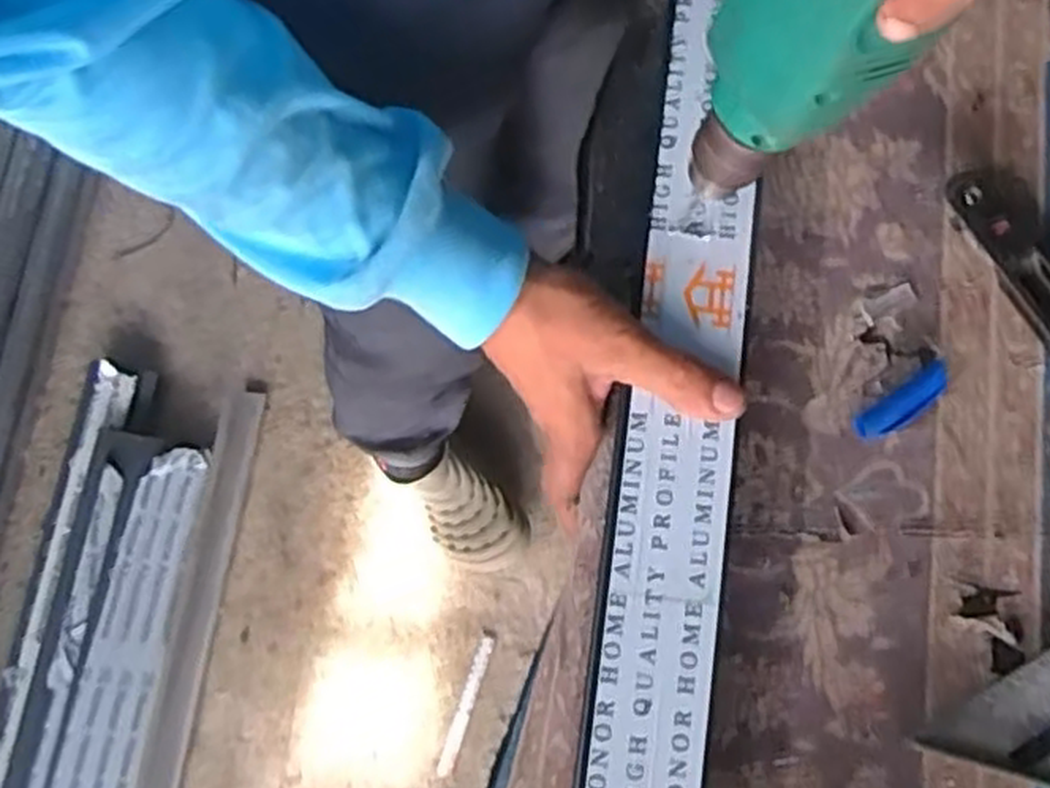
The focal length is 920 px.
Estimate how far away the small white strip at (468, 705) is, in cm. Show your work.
Opposite edges: (491, 632), (441, 779)
True size ≈ 19.4 cm
Size in pixels = √((491 − 441)² + (779 − 632)²) = 155 px
Distance = focal length × true size / size in pixels = 920 × 19.4 / 155 = 115.1 cm
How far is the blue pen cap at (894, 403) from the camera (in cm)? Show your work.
Opposite edges: (858, 437), (947, 369)
True size ≈ 5.6 cm
Size in pixels = √((947 − 858)² + (437 − 369)²) = 112 px
Distance = focal length × true size / size in pixels = 920 × 5.6 / 112 = 46.0 cm
